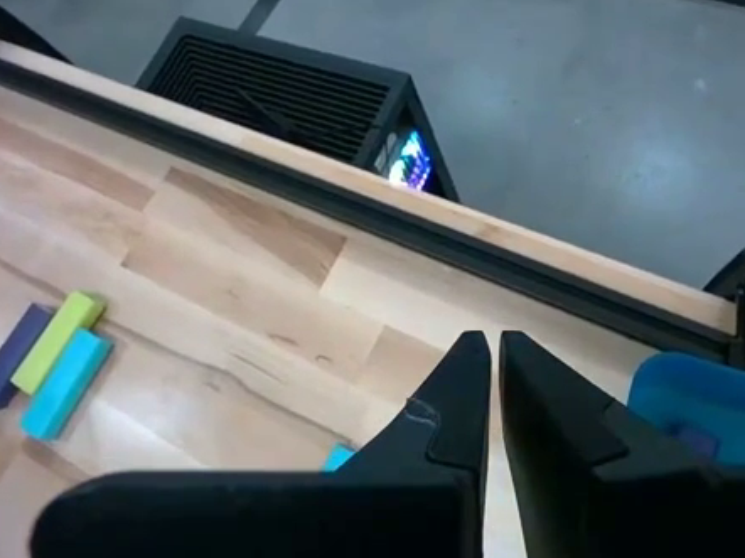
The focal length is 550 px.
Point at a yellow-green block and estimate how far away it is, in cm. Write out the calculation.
Location: (80, 311)
Endpoints: (20, 390), (90, 297)
Size in the image = sqrt((90 - 20)**2 + (390 - 297)**2) = 116 px
Real size ~ 7.8 cm
Depth = focal length * real size / size in the image = 550 * 7.8 / 116 = 37.0 cm
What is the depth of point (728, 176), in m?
1.217
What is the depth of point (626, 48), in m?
1.378
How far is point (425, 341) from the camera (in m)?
0.355
